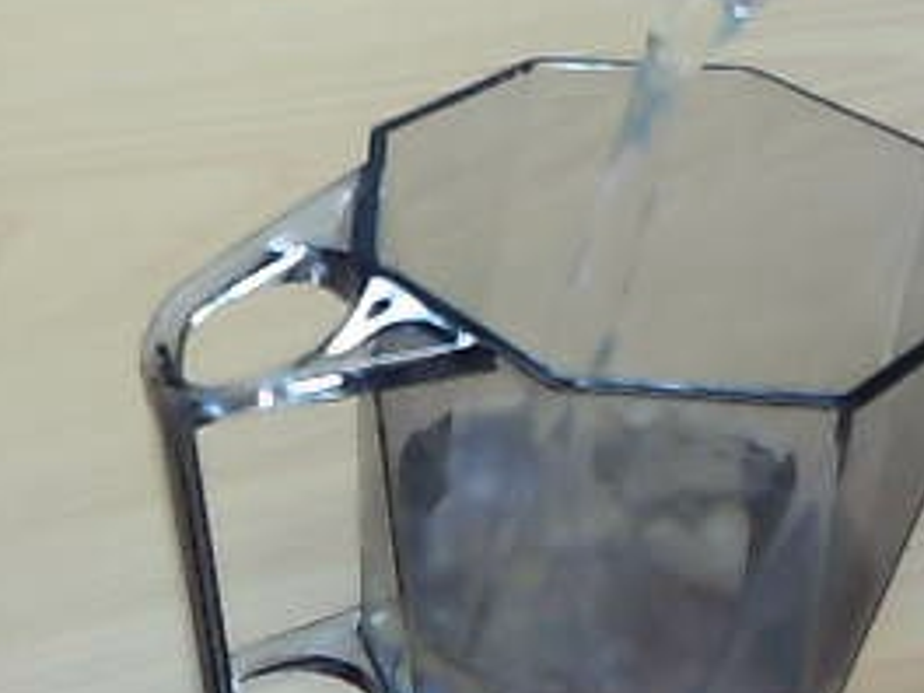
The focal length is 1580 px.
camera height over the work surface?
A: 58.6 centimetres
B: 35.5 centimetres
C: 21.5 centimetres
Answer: C
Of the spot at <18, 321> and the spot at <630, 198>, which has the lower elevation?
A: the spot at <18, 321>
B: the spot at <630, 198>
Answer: A
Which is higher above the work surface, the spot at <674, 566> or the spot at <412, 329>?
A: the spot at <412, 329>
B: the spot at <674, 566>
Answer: A
